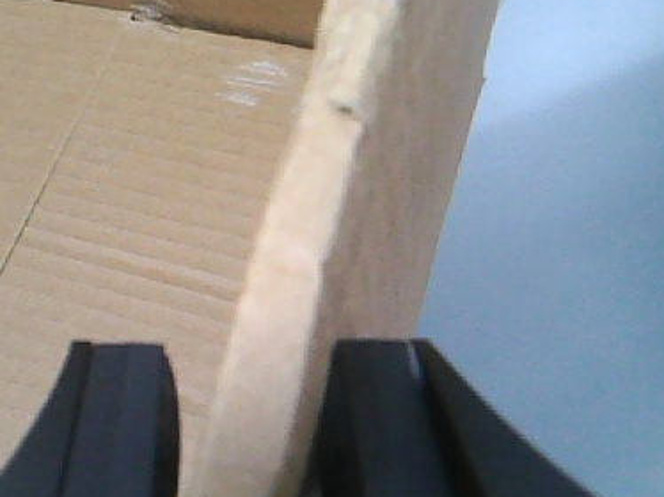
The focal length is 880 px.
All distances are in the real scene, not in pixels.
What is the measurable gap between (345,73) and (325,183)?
0.014 metres

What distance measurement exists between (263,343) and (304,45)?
282 millimetres

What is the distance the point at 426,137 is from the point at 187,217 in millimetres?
166

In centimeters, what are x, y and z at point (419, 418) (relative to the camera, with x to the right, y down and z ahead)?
(0.9, 1.8, 9.6)

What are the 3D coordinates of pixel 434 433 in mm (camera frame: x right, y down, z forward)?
(10, 19, 95)

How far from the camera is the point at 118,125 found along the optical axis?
0.333m

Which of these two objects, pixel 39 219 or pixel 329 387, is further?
pixel 39 219

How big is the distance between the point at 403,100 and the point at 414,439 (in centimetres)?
5.2

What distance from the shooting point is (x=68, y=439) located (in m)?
0.088

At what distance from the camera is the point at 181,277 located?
300 mm

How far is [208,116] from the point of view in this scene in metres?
0.329

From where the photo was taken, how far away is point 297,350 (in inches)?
3.53

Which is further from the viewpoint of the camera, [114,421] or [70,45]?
[70,45]

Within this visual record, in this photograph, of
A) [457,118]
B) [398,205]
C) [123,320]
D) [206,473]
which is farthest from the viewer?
[123,320]

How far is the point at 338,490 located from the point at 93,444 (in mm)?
27

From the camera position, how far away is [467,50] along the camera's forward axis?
0.203 meters

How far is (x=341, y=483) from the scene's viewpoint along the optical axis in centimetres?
9.5

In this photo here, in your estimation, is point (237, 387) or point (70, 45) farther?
point (70, 45)

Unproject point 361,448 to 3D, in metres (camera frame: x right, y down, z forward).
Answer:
(0.003, 0.020, 0.091)

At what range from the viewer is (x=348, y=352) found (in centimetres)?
10.3

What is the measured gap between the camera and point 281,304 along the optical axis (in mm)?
92

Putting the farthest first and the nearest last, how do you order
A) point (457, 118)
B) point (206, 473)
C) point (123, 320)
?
point (123, 320), point (457, 118), point (206, 473)

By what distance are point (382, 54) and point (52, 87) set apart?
274 millimetres
